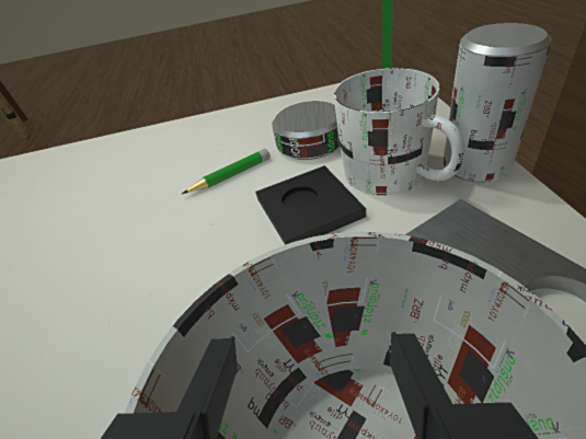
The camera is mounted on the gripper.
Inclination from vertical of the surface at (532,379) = 20 degrees
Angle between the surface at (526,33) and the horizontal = 0 degrees
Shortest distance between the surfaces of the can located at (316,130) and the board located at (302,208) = 2.9 centimeters
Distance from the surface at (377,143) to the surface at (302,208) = 9.1 centimeters
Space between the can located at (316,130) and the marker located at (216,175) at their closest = 1.3 centimeters
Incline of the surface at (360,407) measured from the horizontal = 0 degrees
